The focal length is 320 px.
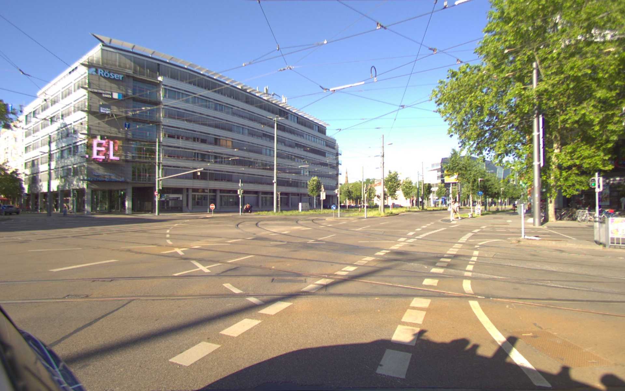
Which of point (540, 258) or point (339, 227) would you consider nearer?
point (540, 258)

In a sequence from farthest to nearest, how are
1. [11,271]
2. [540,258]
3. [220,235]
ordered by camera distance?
[220,235] → [540,258] → [11,271]

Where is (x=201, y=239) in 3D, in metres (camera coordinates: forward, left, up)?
(13.85, 4.50, -1.86)

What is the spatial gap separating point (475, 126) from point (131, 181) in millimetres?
47506

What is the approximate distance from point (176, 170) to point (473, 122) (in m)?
45.3

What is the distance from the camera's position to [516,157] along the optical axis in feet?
89.8

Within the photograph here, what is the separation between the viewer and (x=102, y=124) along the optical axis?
49026mm

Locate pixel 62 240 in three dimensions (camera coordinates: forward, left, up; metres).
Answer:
(13.74, 10.39, -1.91)

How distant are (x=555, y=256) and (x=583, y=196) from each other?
4605 centimetres

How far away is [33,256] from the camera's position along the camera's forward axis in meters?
9.42

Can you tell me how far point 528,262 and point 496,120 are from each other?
2558 cm

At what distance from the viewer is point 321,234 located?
50.0 ft

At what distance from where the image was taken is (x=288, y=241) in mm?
12754

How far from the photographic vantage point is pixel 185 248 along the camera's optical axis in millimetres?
10716

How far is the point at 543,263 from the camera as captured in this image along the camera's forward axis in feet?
25.0

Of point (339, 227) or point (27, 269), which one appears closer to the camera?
point (27, 269)

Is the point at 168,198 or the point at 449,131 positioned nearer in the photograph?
the point at 449,131

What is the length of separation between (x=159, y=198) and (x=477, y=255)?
5011 cm

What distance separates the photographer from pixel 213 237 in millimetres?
14470

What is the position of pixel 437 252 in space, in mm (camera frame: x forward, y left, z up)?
(9375, -3753, -1632)

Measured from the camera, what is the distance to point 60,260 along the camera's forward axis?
27.8ft

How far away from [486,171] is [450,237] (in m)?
47.1

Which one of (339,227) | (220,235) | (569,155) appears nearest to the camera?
(220,235)
